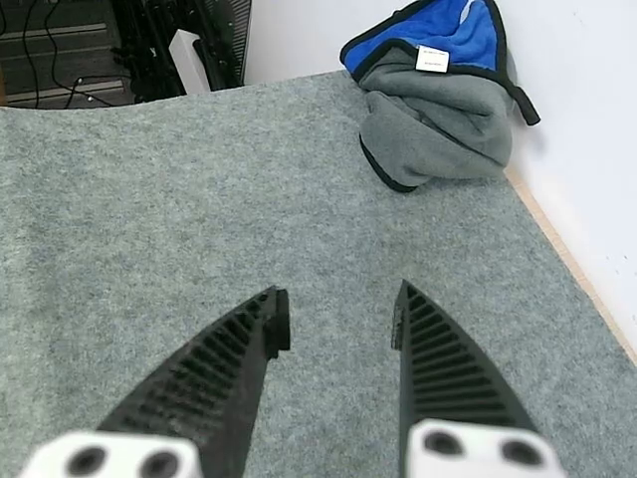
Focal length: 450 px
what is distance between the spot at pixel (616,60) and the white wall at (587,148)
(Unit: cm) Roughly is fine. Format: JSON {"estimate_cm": 7}
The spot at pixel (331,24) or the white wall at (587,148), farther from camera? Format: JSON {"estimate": "spot at pixel (331,24)"}
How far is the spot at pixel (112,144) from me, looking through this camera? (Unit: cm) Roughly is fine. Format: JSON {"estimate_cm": 36}
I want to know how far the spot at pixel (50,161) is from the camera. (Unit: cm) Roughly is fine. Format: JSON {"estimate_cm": 35}
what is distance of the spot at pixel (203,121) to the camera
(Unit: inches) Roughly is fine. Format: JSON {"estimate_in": 15}
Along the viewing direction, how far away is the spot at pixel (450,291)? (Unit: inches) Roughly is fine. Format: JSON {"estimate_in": 14}
